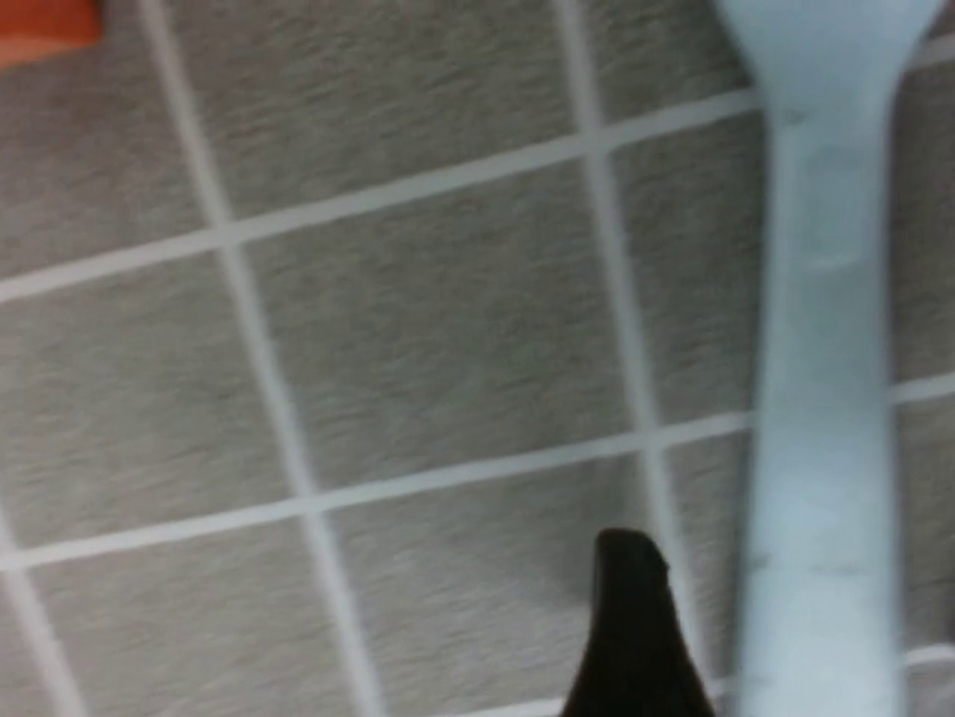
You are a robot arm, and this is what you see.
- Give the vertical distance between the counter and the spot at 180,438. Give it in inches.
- 0.0 inches
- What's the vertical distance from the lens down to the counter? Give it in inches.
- 4.8 inches
